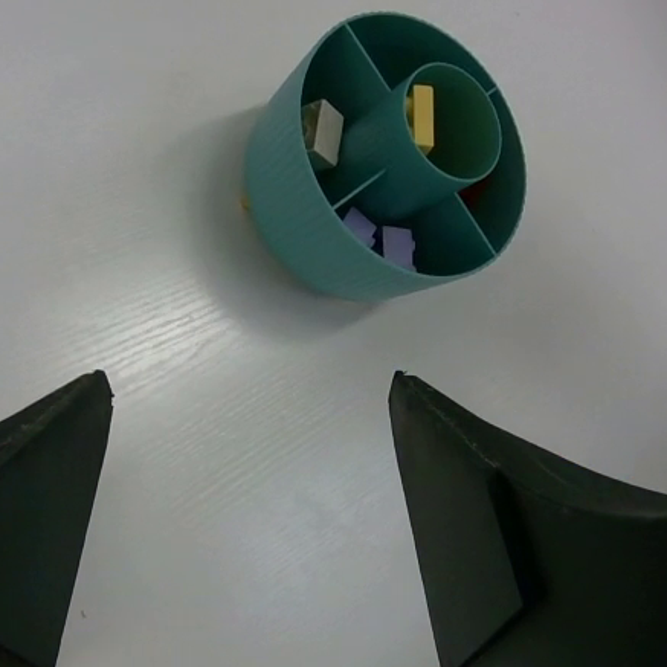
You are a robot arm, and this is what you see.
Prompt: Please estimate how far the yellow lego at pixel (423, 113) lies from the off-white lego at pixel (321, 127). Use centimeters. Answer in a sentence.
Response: The estimated distance from the off-white lego at pixel (321, 127) to the yellow lego at pixel (423, 113) is 5.6 cm.

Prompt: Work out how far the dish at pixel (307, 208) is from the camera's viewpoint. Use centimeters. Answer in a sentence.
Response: The estimated depth of the dish at pixel (307, 208) from the camera is 29.6 cm.

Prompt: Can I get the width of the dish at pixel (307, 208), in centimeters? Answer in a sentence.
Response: Edge to edge, the dish at pixel (307, 208) spans 16.3 cm.

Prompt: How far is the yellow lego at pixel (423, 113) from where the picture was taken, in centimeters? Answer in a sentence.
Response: Along the camera's viewing axis, the yellow lego at pixel (423, 113) is 28.5 cm out.

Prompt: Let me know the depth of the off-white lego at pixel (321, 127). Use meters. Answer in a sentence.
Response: From the lens, the off-white lego at pixel (321, 127) is about 0.317 m away.

